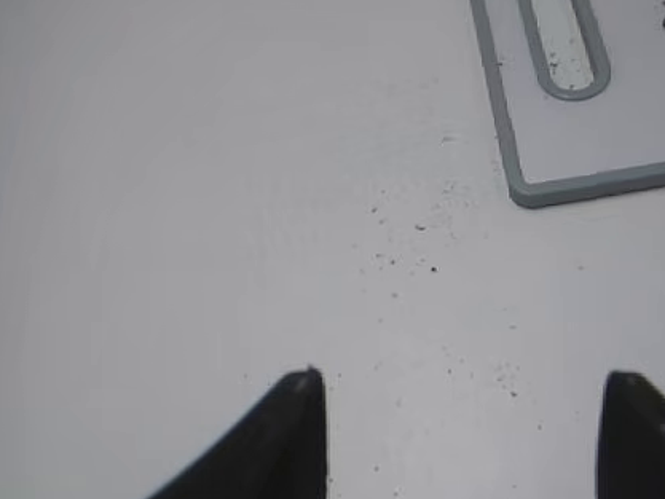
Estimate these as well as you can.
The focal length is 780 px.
The left-right offset of the board seen at (635, 165) with respect to the end effector is 0.091 meters right.
From the viewpoint of this photo, the board seen at (635, 165) is 0.397 meters away.
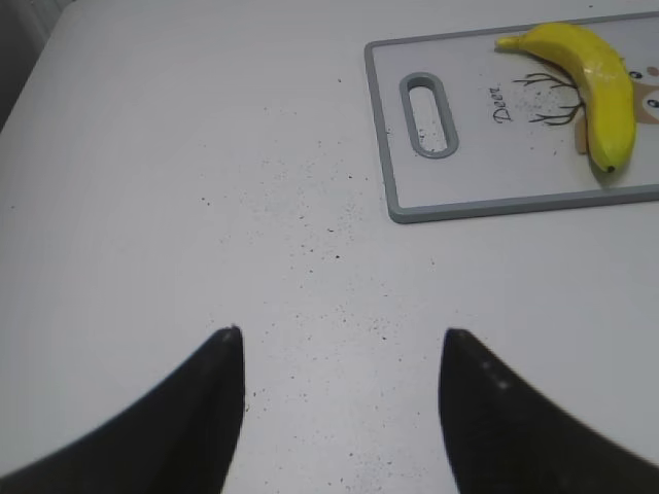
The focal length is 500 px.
The left-right offset of the board seen at (397, 207) with respect to the end effector is 0.048 meters right.
From the viewpoint of this photo, the board seen at (397, 207) is 0.404 meters away.
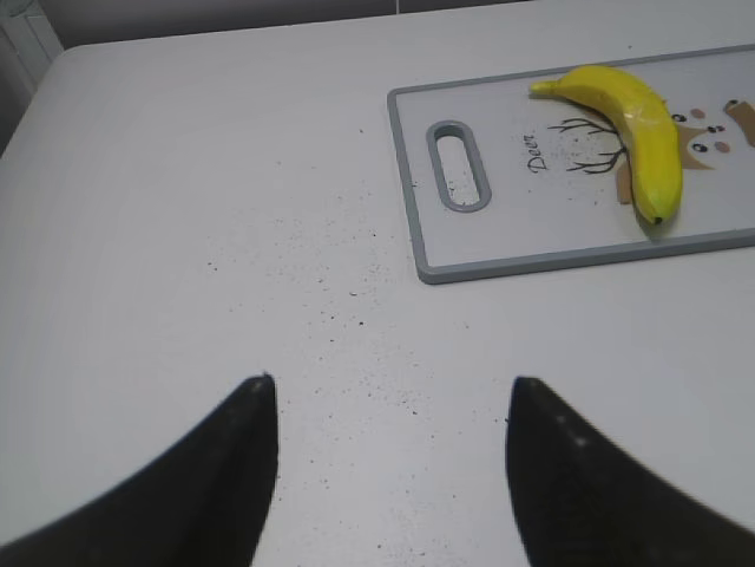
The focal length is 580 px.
The left-right offset of the cutting board seen at (472, 253) with respect to the end effector is 0.062 meters right.
From the viewpoint of this photo, the cutting board seen at (472, 253) is 0.420 meters away.
